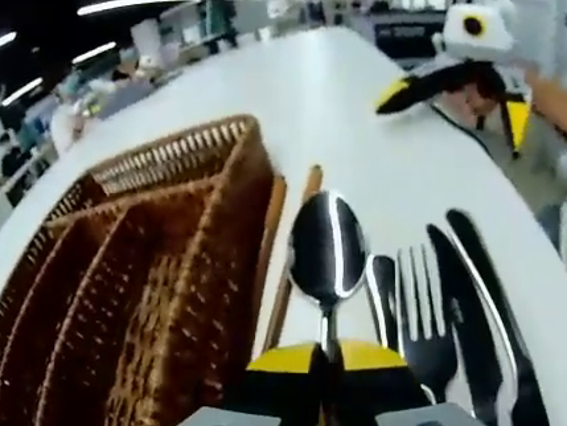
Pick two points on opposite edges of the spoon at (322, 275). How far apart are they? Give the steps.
Actual size ≈ 3.5 cm
Endpoints: (291, 275), (362, 275)
Size in the image = 362 − 291 = 71 px
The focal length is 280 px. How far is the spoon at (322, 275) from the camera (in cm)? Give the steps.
Distance = focal length × actual size ÷ size in the image = 280 × 3.5 ÷ 71 = 13.8 cm
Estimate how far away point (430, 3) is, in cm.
298.3
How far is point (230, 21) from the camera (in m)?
1.344
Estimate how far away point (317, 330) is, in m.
0.129
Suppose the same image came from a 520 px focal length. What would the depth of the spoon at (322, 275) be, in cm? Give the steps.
Distance = focal length × actual size ÷ size in the image = 520 × 3.5 ÷ 71 = 25.6 cm
